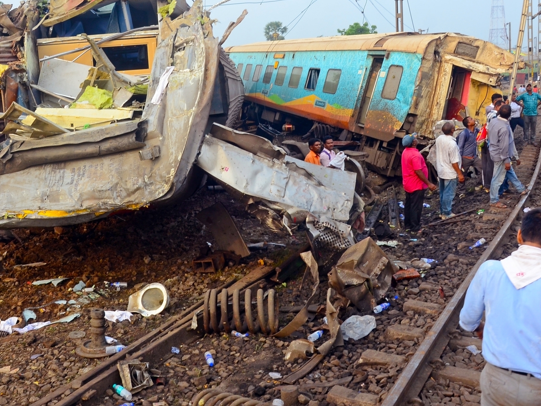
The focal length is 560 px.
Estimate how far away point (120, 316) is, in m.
5.48
